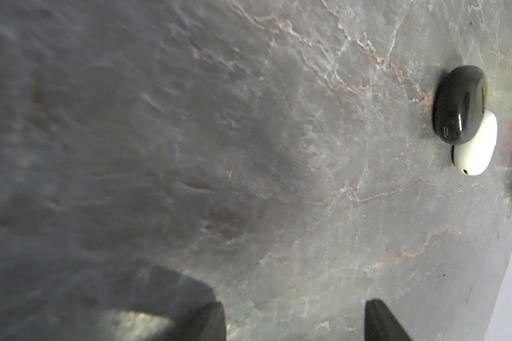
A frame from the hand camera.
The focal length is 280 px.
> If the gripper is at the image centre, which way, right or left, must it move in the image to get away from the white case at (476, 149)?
left
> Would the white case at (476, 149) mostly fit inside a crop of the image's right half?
yes
